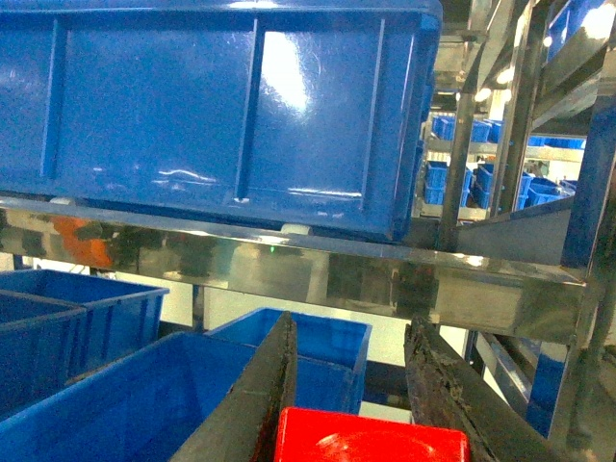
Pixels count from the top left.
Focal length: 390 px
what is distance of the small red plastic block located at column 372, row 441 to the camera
Approx. 58 mm.
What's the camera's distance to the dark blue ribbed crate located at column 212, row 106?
Approx. 320 mm.
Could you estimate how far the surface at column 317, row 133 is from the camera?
Approx. 303 mm.
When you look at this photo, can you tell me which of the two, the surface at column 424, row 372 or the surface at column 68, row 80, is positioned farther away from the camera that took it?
The surface at column 68, row 80.
